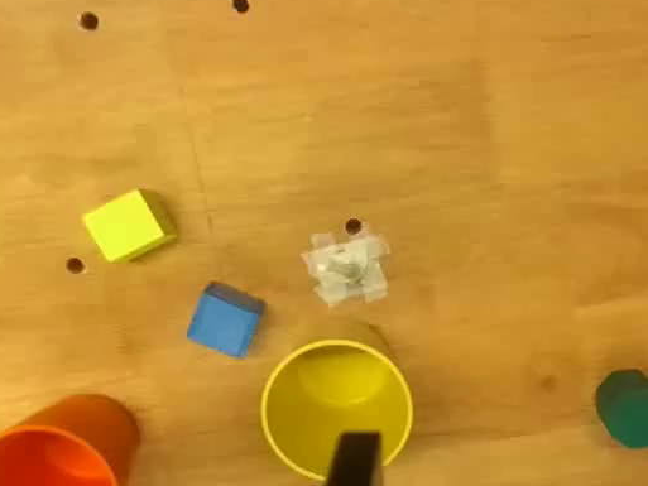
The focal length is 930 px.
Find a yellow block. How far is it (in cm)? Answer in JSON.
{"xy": [126, 224], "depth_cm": 49.6}
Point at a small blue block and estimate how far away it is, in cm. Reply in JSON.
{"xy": [228, 312], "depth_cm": 51.4}
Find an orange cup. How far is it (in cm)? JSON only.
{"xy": [48, 472], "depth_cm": 54.8}
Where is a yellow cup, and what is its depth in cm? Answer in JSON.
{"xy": [334, 388], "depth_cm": 56.1}
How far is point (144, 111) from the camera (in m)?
0.51
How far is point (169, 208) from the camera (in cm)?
52.4
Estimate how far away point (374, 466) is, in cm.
14.3
